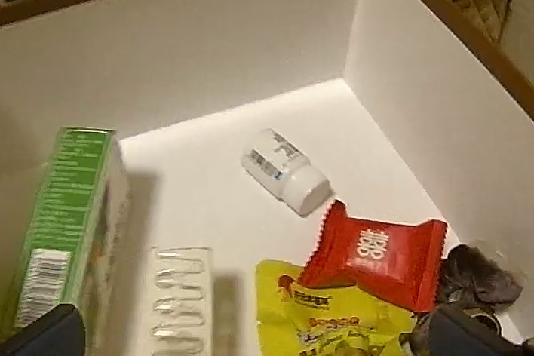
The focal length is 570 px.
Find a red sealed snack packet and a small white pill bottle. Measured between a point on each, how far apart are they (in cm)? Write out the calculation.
Red sealed snack packet: pixel (374, 255), depth ≈ 26.9 cm
Small white pill bottle: pixel (287, 172), depth ≈ 30.6 cm
Difference in the image plane ≈ 5.7 cm
Depth difference = 30.6 - 26.9 = 3.7 cm
Straight-line distance = sqrt(difference in the image plane^2 + depth difference^2) = sqrt(5.7^2 + 3.7^2) = 6.8 cm
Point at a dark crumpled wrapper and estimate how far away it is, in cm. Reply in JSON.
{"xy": [480, 285], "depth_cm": 24.8}
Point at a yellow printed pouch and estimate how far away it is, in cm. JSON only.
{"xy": [332, 338], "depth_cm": 26.1}
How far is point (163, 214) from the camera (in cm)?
31.3
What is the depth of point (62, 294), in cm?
22.0
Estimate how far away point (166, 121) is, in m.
0.344
